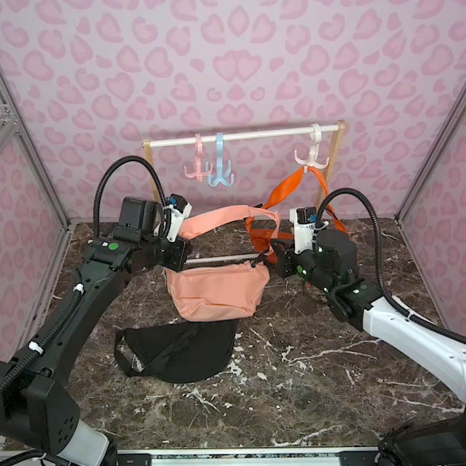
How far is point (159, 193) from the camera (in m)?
0.685
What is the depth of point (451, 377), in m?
0.468
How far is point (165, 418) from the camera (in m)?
0.824
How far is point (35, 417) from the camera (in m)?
0.421
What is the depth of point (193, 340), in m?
0.938
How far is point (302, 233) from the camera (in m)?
0.712
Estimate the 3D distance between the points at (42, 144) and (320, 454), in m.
1.095
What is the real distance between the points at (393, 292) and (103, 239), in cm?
85.3
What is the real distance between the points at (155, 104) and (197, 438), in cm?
84.3
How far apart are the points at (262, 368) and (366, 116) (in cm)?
74.3
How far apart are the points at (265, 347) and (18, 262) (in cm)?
73.6
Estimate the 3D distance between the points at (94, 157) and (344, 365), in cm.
92.1
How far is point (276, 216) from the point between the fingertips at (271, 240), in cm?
6.6
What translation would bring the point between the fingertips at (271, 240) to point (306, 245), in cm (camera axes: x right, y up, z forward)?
5.9, -1.4, -7.9
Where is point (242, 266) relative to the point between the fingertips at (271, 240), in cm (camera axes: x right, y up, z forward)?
-5.5, -6.7, 14.0
